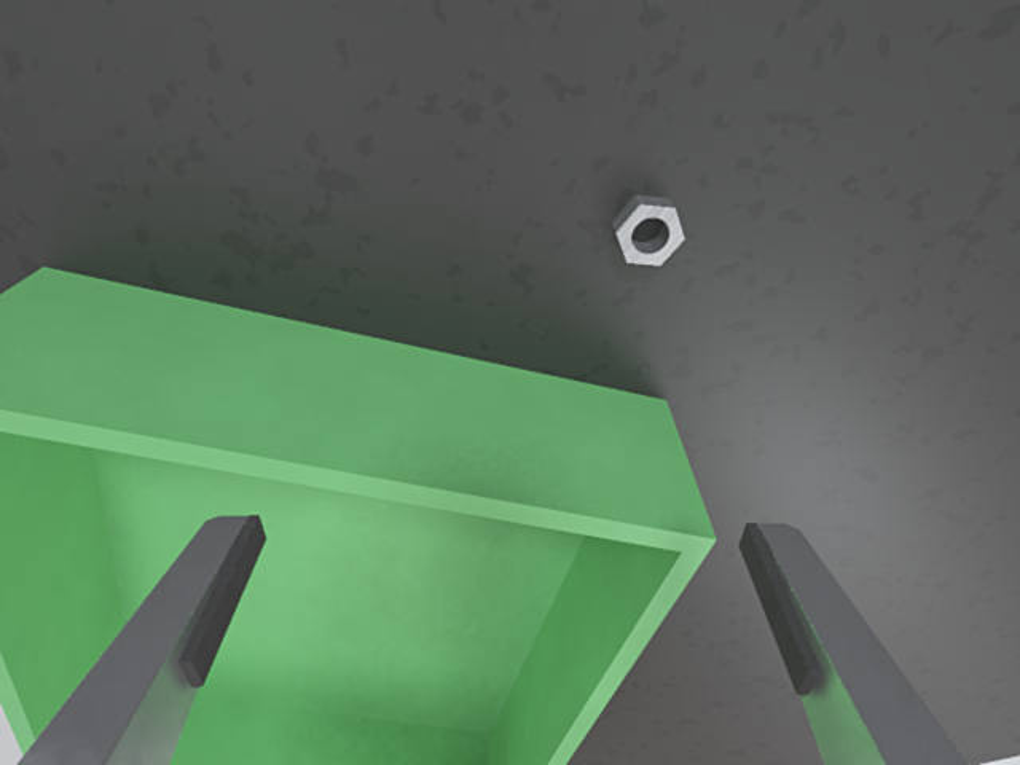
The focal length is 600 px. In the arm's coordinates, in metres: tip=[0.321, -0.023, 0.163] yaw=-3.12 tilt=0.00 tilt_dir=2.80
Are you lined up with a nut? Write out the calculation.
Nut: at (657, 244)
Going straight down, the gripper lands at: (506, 296)
Gap right in the picture ≈ 0.042 m
Gap up in the picture ≈ 0.018 m
Picture right, in the arm's axes = (cos(yaw), sin(yaw)) = (cos(-3.12), sin(-3.12)) = (-1.000, -0.022)
Picture up, in the arm's axes = (-sin(yaw), cos(yaw)) = (0.022, -1.000)
Move = gap right × picture right + gap up × picture up = 0.042 × (-1.000, -0.022) + 0.018 × (0.022, -1.000) = (-0.042, -0.019) m
Goal = tip + move = (0.321, -0.023) + (-0.042, -0.019) = (0.279, -0.042) m
Distance to move = √((-0.042)² + (-0.019)²) = 0.046 m
Lined up (within 0.02 m)? 0.046 ≥ 0.02, so no
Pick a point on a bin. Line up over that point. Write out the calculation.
Bin: at (335, 572)
Going straight down, the gripper lands at: (506, 296)
Gap right in the picture ≈ -0.069 m
Gap up in the picture ≈ -0.126 m
Picture right, in the arm's axes = (cos(yaw), sin(yaw)) = (cos(-3.12), sin(-3.12)) = (-1.000, -0.022)
Picture up, in the arm's axes = (-sin(yaw), cos(yaw)) = (0.022, -1.000)
Move = gap right × picture right + gap up × picture up = -0.069 × (-1.000, -0.022) + (-0.126) × (0.022, -1.000) = (0.066, 0.128) m
Goal = tip + move = (0.321, -0.023) + (0.066, 0.128) = (0.387, 0.105) m
Distance to move = √(0.066² + 0.128²) = 0.144 m
Lined up before the move (within 0.02 m)? 0.144 ≥ 0.02, so no
